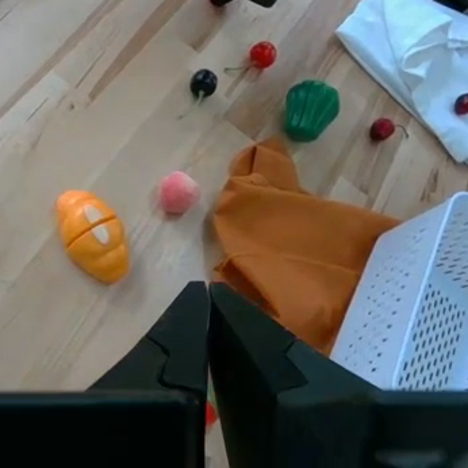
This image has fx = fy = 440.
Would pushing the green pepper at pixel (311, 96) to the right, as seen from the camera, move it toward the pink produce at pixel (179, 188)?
no

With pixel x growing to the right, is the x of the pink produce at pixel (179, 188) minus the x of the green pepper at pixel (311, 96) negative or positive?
negative

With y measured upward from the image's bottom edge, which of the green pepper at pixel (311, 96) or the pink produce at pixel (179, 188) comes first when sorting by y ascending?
the pink produce

